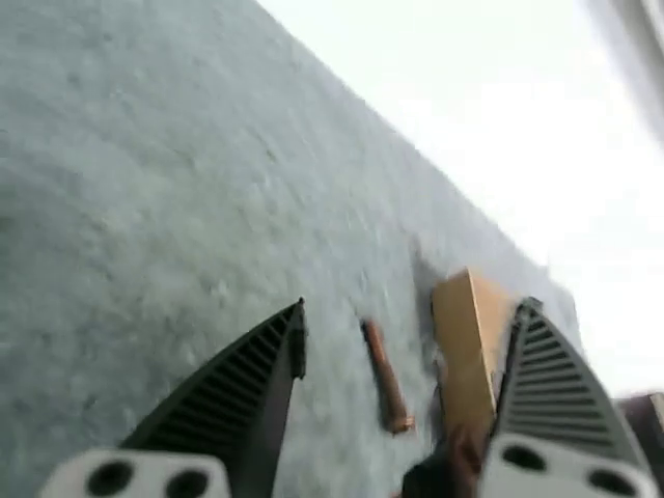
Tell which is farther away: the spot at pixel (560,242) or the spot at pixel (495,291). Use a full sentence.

Given the spot at pixel (560,242) and the spot at pixel (495,291), the farther one from the lens is the spot at pixel (560,242).

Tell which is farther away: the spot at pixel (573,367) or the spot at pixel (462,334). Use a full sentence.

Given the spot at pixel (573,367) and the spot at pixel (462,334), the farther one from the lens is the spot at pixel (462,334).

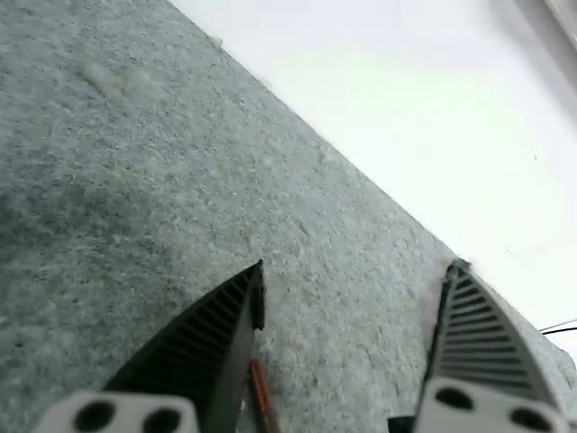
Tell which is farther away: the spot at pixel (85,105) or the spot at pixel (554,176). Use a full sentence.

Given the spot at pixel (85,105) and the spot at pixel (554,176), the farther one from the lens is the spot at pixel (554,176).

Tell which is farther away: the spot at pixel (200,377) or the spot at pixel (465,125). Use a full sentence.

Given the spot at pixel (200,377) and the spot at pixel (465,125), the farther one from the lens is the spot at pixel (465,125).

